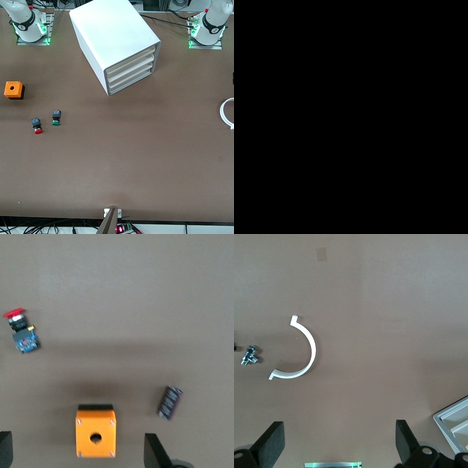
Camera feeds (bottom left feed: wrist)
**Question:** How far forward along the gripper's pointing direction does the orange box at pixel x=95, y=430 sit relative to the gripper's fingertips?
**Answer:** ~9.2 in

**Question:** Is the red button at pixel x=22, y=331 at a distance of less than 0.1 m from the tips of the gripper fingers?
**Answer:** nope

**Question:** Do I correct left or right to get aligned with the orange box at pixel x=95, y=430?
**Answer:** right

